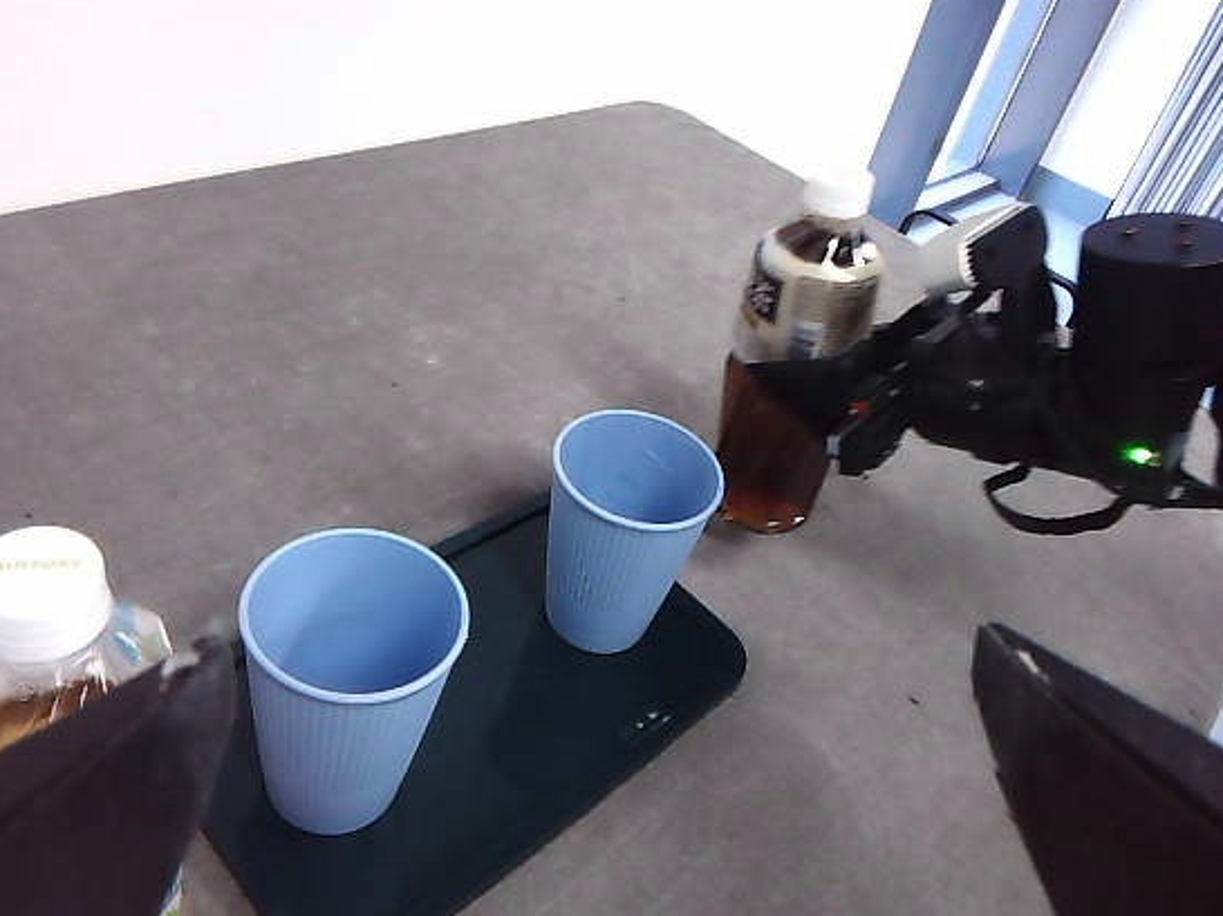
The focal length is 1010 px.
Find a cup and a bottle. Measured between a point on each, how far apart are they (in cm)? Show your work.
Cup: at (352, 614), depth ≈ 42.6 cm
Bottle: at (809, 292), depth ≈ 50.2 cm
Gap across the image ≈ 25.2 cm
Depth gap = 50.2 − 42.6 = 7.6 cm
Straight-line distance = √(gap across the image² + depth gap²) = √(25.2² + 7.6²) = 26.3 cm
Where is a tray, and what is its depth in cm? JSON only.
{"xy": [540, 726], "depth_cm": 49.1}
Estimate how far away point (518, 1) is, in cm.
96.7
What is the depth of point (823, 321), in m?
0.509
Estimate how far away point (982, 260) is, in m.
0.463
